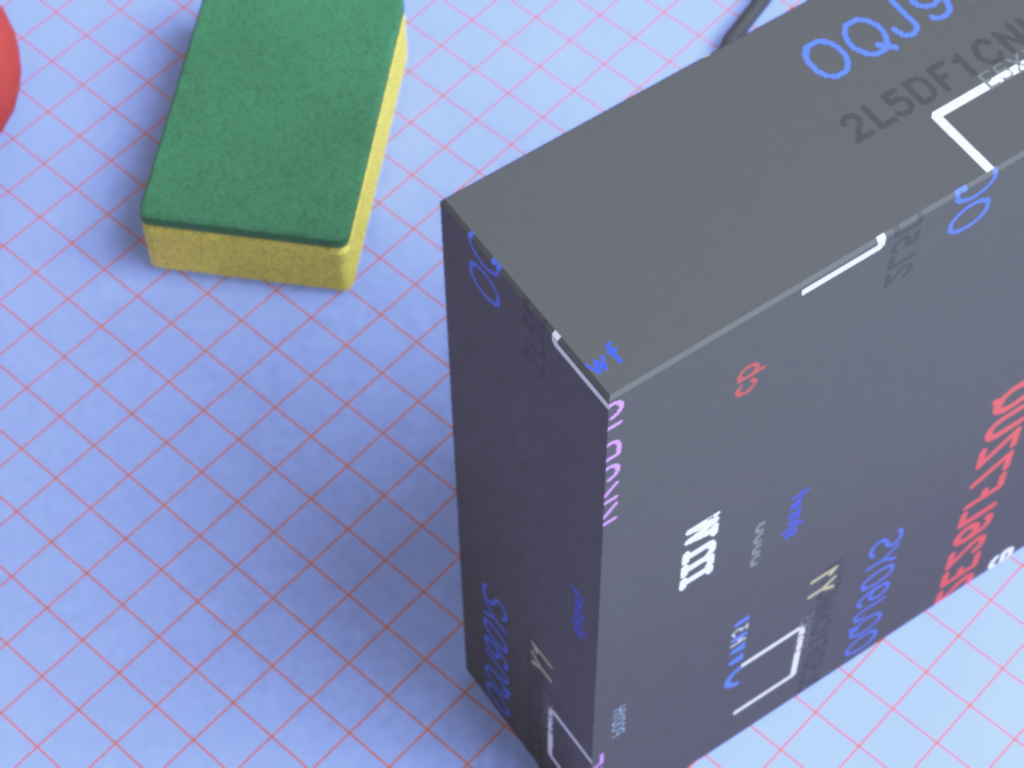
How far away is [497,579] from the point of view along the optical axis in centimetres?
58.9

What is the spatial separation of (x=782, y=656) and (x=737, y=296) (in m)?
0.183

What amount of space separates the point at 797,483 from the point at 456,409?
80mm

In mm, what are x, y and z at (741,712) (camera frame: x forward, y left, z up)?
(640, -62, -88)

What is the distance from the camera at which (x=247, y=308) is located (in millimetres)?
731

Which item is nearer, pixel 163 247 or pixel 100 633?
pixel 100 633

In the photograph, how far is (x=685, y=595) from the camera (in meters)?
0.554

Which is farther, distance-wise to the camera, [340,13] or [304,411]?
[340,13]

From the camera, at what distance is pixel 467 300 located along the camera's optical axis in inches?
19.68

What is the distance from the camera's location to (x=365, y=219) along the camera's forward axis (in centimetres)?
74.0

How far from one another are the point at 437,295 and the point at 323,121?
64mm

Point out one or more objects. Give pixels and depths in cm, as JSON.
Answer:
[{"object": "sponge", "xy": [276, 140], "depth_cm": 73.0}]

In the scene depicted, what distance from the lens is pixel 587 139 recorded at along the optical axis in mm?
491

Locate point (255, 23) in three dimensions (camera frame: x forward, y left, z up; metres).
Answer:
(0.756, 0.081, 0.114)

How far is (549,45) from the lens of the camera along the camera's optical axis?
788mm

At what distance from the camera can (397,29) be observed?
755 mm

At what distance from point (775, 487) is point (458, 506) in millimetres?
87

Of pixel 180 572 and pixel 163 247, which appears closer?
pixel 180 572
